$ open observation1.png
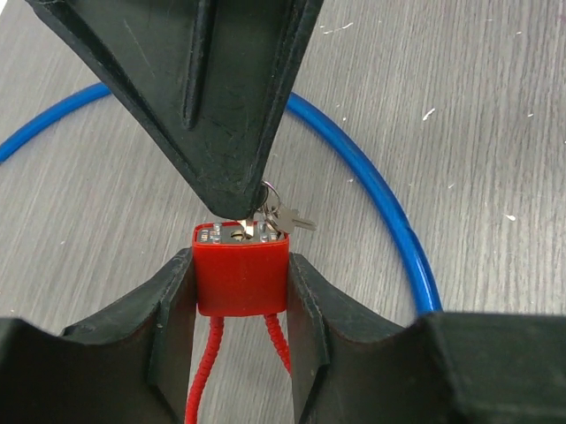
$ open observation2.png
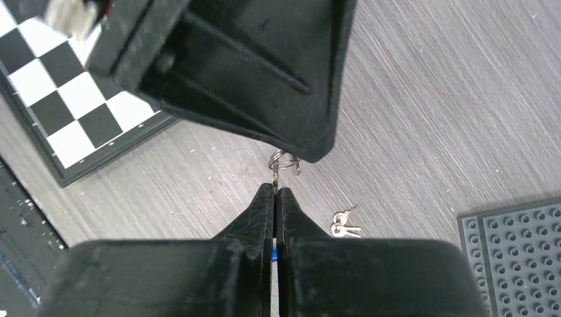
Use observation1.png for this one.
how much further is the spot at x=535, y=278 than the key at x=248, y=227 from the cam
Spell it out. seven centimetres
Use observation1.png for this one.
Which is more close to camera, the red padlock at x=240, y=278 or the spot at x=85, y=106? the red padlock at x=240, y=278
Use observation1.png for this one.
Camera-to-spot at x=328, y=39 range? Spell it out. twenty-eight centimetres
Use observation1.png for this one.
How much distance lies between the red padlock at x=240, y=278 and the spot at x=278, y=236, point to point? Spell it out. two centimetres
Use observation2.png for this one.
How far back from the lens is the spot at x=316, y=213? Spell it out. thirty-one centimetres
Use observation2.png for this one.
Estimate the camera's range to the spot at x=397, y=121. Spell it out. thirty-one centimetres
